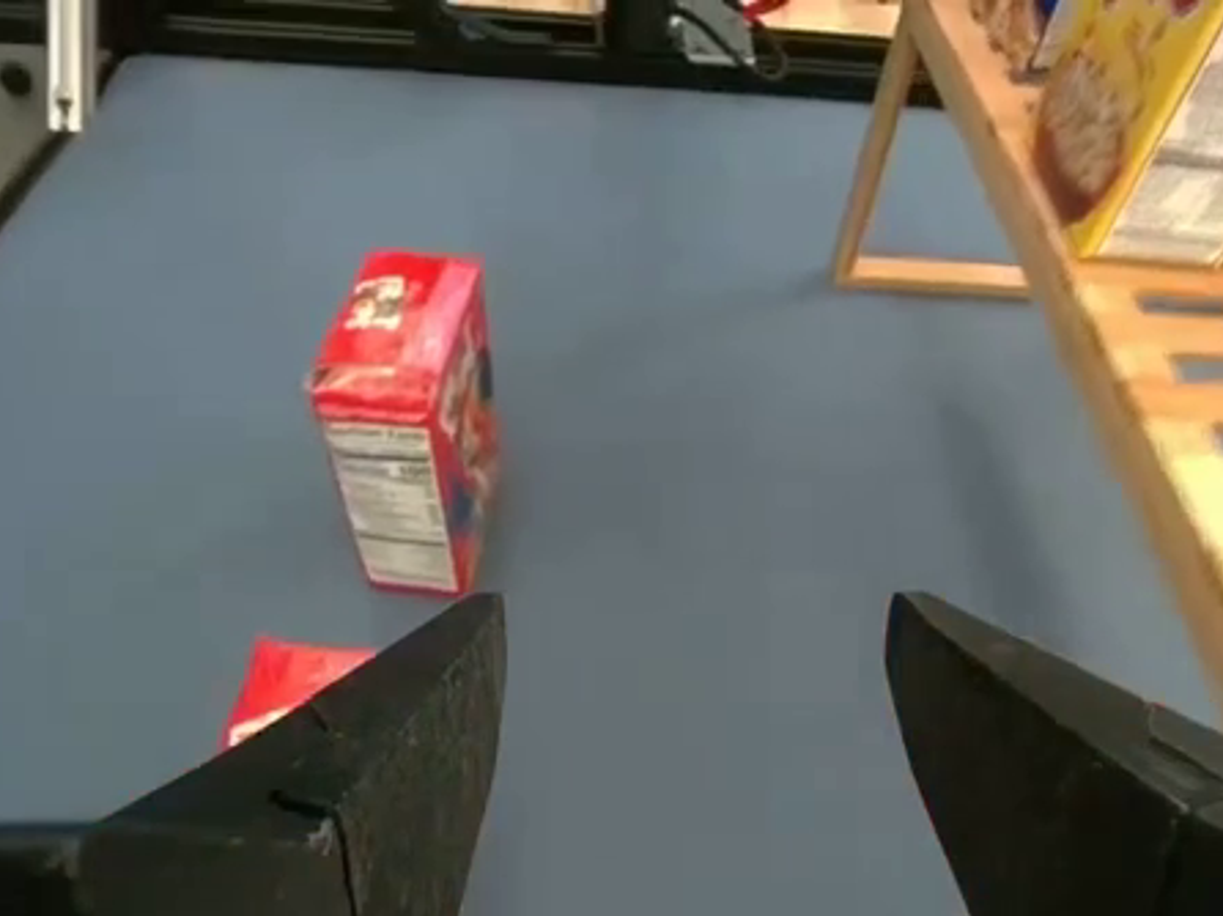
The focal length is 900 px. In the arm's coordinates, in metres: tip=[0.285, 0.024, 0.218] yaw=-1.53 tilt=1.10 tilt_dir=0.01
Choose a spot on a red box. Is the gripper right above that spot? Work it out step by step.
Red box: pixel (294, 670)
Where the gripper would land: below the image
Gap right in the image ≈ -0.085 m
Gap up in the image ≈ 0.053 m
Image right, in the arm's axes = (cos(yaw), sin(yaw)) = (cos(-1.53), sin(-1.53)) = (0.041, -0.999)
Image up, in the arm's axes = (-sin(yaw), cos(yaw)) = (0.999, 0.041)
Move = gap right * image right + gap up * image up = -0.085 * (0.041, -0.999) + 0.053 * (0.999, 0.041) = (0.049, 0.087) m
Target = tip + move = (0.285, 0.024) + (0.049, 0.087) = (0.334, 0.111) m
Length of the move = sqrt(0.049^2 + 0.087^2) = 0.100 m
Lined up (within 0.02 m)? 0.100 >= 0.02, so no
